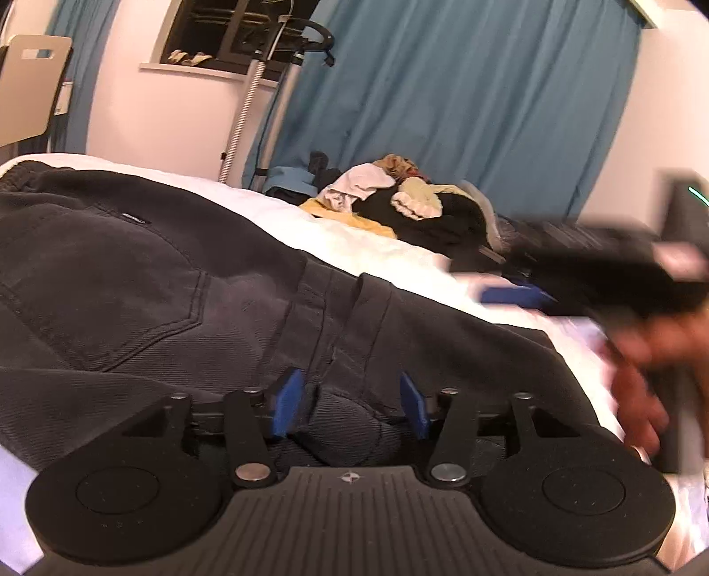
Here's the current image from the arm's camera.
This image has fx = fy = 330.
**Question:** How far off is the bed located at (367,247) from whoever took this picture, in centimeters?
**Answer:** 42.0 cm

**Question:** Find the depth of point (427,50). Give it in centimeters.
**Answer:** 109.7 cm

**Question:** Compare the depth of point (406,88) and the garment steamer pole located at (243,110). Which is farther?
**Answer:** point (406,88)

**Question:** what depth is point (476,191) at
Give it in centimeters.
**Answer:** 118.8 cm

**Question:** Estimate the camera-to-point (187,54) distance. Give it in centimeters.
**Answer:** 109.3 cm

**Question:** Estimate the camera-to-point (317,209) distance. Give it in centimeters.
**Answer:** 101.9 cm

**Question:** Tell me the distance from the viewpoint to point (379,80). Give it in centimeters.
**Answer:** 115.6 cm

